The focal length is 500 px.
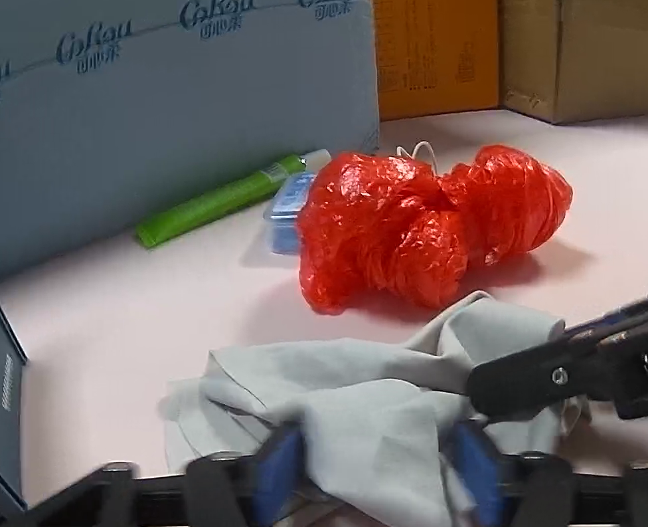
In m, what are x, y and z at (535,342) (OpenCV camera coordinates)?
(0.071, 0.026, 0.155)

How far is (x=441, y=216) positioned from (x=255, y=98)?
0.200 m

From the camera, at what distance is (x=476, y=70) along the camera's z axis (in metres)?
0.533

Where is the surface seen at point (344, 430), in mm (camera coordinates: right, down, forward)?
(5, 49, 140)

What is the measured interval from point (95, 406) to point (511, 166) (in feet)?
0.732

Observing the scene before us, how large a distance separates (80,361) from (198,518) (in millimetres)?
184

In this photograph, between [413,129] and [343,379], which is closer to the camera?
[343,379]

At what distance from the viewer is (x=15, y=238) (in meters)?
0.317

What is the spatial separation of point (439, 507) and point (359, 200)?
12.9 cm

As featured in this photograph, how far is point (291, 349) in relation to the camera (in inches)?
7.22

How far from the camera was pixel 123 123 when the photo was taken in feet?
1.058

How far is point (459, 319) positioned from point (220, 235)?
0.198 metres

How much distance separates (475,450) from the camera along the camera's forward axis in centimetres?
11.6

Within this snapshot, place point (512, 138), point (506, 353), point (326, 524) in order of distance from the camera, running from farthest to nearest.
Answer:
point (512, 138), point (506, 353), point (326, 524)

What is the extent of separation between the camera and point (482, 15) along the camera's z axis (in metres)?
0.503

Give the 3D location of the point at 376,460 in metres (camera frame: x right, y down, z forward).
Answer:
(0.014, 0.055, 0.131)

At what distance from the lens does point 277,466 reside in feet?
0.366

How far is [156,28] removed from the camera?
30.5 centimetres

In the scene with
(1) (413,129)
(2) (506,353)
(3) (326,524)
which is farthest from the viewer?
(1) (413,129)

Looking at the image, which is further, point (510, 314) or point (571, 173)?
point (571, 173)

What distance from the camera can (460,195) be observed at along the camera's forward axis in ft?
0.764

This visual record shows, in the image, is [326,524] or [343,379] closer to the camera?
[326,524]

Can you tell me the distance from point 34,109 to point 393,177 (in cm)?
25.2
